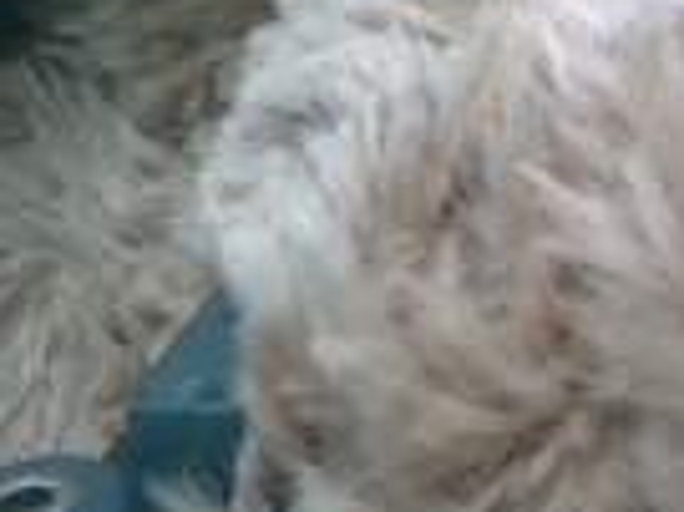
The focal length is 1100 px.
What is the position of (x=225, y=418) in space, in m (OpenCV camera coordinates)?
(-0.008, 0.012, 0.085)

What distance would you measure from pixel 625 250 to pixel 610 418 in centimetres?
1.1

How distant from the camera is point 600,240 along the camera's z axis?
0.07 metres

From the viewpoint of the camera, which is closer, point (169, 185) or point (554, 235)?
point (554, 235)

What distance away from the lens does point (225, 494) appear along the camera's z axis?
3.30 inches

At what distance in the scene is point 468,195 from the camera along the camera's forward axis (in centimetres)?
8.1

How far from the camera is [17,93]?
14.0cm

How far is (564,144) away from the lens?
78 millimetres

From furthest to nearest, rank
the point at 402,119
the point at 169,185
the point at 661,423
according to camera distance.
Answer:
the point at 169,185 → the point at 402,119 → the point at 661,423

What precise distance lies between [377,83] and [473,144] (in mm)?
13

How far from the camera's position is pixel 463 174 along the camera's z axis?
0.08m

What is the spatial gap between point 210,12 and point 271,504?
0.07 metres

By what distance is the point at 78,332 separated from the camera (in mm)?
119

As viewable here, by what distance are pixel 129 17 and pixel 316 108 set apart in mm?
45

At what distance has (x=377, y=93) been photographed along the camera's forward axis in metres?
0.09

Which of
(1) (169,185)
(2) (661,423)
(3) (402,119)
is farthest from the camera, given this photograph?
(1) (169,185)

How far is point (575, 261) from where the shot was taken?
7.3 cm

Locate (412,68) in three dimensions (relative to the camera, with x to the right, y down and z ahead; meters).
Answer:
(0.006, -0.016, 0.092)

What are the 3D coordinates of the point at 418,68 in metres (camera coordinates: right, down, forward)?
(0.006, -0.015, 0.092)

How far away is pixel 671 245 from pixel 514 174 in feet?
0.05
